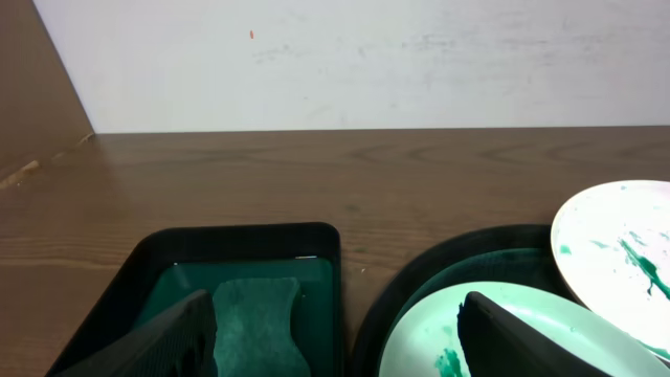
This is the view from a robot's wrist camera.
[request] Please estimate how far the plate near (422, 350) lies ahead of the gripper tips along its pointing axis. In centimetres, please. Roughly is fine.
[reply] ~10 centimetres
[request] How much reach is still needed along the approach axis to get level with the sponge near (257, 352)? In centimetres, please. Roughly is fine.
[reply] ~9 centimetres
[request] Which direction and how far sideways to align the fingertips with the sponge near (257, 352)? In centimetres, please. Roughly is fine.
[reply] left by 5 centimetres
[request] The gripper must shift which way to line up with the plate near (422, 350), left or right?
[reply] right
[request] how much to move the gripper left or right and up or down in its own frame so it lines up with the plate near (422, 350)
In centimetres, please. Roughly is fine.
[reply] right by 6 centimetres / down by 14 centimetres
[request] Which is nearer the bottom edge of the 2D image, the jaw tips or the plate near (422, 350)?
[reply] the plate near (422, 350)
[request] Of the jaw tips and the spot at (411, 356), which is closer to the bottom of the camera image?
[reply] the spot at (411, 356)
